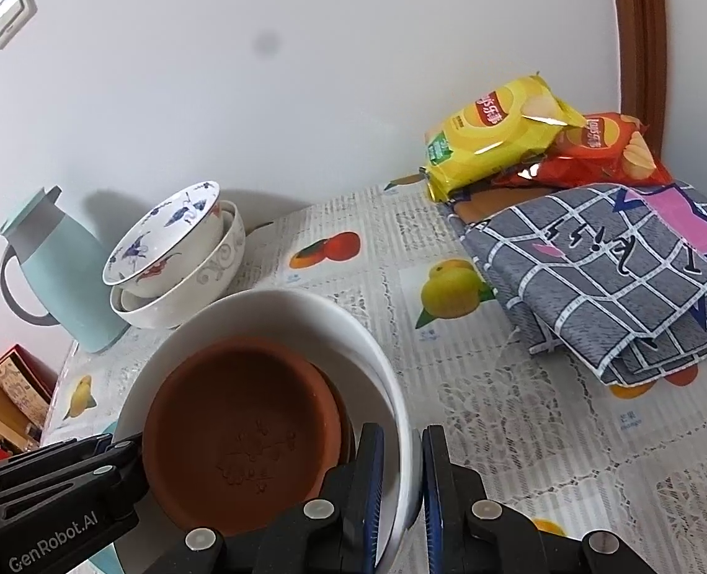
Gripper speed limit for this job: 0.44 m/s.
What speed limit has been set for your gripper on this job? The gripper speed limit is 0.44 m/s.
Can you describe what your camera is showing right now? Your gripper is at a white bowl-like container with a brown round dish inside, on a table with a fruit-patterned cover that also holds stacked bowls, a mint jug, two snack bags and a grey checked cloth.
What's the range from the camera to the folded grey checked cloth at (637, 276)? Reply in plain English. I'd estimate 23.8 cm.
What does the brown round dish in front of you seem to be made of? It seems to be made of terracotta or a similar brown clay.
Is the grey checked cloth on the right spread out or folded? Folded up
